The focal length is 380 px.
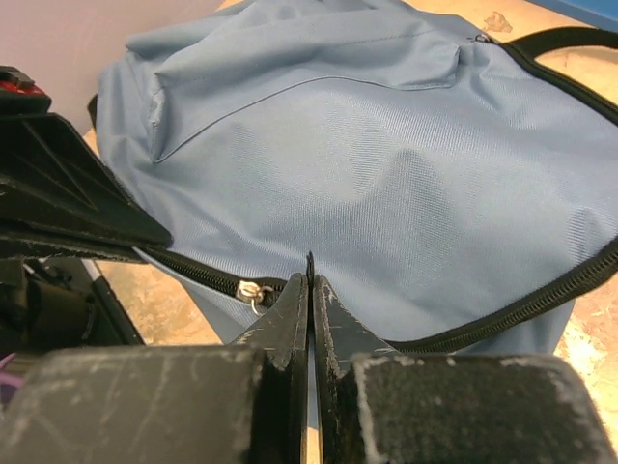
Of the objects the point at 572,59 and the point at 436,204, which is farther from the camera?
the point at 572,59

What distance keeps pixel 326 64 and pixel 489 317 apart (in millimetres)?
190

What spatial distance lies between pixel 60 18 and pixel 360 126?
0.47 m

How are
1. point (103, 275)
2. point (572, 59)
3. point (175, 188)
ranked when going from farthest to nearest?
point (103, 275) → point (572, 59) → point (175, 188)

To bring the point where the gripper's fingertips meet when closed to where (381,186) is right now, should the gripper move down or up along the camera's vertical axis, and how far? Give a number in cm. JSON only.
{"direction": "up", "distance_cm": 4.4}

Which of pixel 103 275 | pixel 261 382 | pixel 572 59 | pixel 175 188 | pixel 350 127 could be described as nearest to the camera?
pixel 261 382

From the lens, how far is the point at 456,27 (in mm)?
289

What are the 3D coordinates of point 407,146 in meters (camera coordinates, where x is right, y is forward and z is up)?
(0.046, 0.193, 0.047)

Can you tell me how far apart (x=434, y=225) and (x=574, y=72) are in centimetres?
25.3

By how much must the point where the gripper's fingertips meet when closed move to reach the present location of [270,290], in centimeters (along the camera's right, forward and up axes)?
(-1.8, 1.1, -0.4)

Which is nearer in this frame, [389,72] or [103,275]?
[389,72]

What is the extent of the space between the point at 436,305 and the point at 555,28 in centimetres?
28.1

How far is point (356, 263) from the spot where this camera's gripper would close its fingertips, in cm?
5.1

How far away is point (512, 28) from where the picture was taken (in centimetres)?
35.8

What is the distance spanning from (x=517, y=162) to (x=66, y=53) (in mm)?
552

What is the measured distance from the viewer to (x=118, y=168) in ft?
0.88

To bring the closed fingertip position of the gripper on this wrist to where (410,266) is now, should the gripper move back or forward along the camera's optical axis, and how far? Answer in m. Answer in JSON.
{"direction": "forward", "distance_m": 0.037}

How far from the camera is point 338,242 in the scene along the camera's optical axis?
0.20 meters

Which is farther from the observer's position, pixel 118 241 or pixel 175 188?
pixel 175 188

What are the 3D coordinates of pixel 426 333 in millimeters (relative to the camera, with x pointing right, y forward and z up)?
(54, 185, -46)

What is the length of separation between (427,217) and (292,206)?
0.07m

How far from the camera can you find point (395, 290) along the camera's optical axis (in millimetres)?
190

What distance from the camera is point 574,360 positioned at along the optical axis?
0.24 meters

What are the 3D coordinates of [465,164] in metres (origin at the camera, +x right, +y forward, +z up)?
(0.073, 0.185, 0.036)

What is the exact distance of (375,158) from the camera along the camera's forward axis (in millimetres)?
197

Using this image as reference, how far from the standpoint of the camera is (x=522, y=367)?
3.2 centimetres

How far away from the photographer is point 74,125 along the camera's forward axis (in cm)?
53.8
